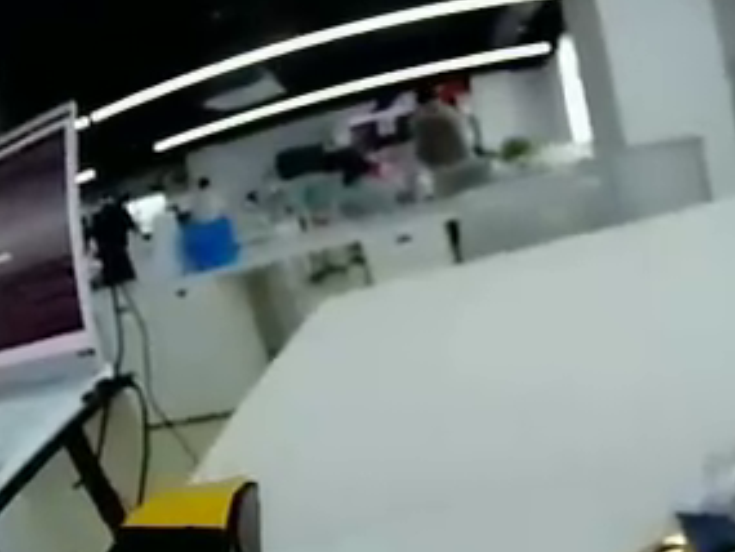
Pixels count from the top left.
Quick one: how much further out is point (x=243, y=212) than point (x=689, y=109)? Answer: about 3.00 metres
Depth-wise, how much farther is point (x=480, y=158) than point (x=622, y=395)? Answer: about 3.58 metres
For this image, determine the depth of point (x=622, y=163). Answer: about 1.77 metres
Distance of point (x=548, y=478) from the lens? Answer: about 0.35 metres
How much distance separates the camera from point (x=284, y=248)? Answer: about 2.87 metres
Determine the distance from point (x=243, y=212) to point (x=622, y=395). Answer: about 5.23 metres
